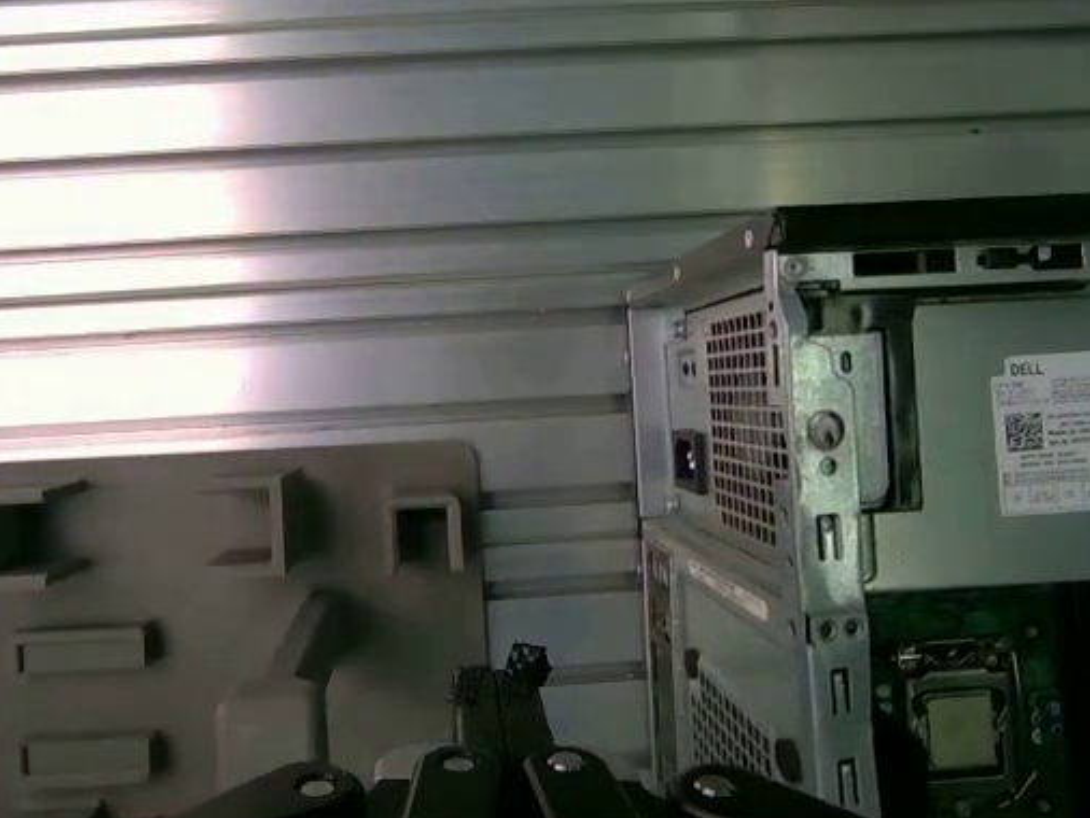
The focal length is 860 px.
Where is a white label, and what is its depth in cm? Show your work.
Position in the image: (1063, 407)
Edges: (1060, 353), (1071, 510)
Apparent size = sqrt((1071 - 1060)^2 + (510 - 353)^2) = 157 px
Real size: about 4.2 cm
Distance = focal length * real size / apparent size = 860 * 4.2 / 157 = 23.0 cm
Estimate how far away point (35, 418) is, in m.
0.377
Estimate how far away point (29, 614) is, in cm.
36.6
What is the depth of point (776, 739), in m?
0.230
